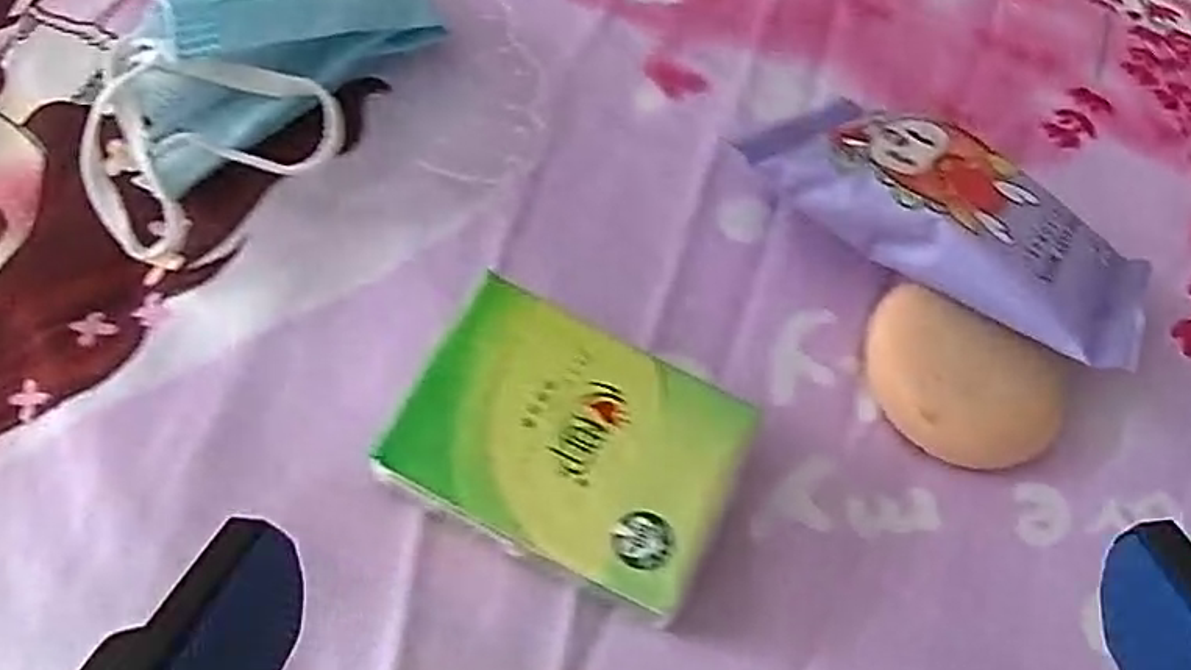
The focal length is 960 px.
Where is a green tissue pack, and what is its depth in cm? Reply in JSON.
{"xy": [568, 444], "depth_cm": 17.8}
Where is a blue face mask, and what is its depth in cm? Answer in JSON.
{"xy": [264, 50], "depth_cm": 21.1}
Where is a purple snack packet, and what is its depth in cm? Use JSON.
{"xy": [943, 230], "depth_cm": 21.0}
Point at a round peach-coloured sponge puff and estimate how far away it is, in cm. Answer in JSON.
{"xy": [962, 381], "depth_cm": 21.2}
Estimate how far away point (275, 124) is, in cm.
22.0
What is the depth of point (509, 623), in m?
0.179
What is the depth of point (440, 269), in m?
0.219
